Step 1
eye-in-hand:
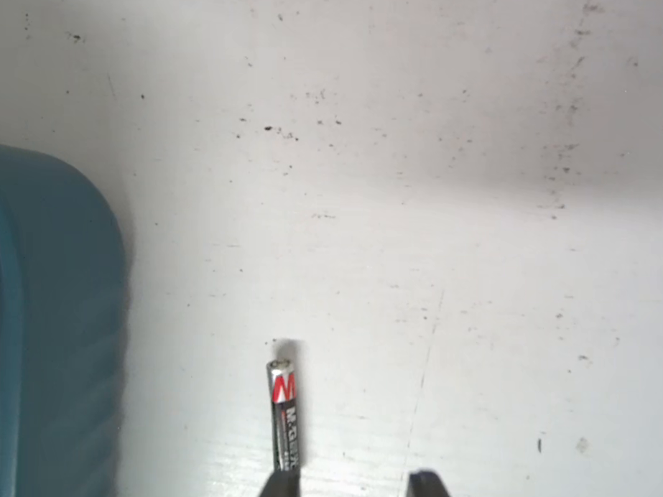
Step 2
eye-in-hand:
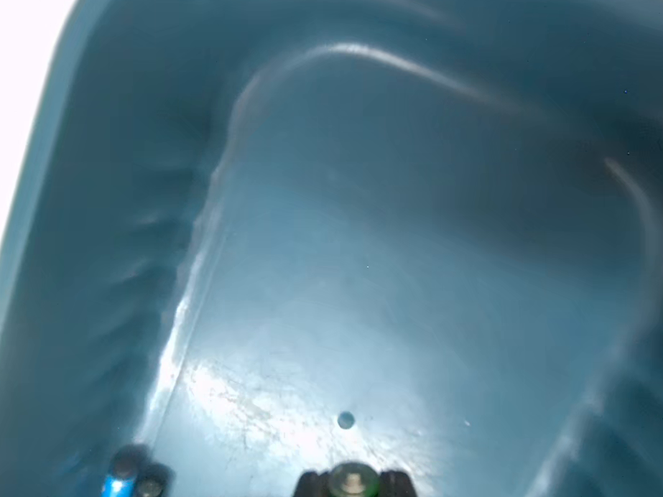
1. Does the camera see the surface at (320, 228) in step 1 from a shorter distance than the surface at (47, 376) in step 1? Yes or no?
No.
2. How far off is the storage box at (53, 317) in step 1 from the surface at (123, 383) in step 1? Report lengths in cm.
7 cm or so.
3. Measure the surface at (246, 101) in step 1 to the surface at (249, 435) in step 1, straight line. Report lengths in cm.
~12 cm
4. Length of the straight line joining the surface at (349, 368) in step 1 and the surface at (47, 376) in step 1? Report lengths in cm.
Around 10 cm, point to point.
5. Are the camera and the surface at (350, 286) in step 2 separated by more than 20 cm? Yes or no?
No.
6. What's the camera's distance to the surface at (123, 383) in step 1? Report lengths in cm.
That's 20 cm.
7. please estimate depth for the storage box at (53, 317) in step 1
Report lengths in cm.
Roughly 14 cm.
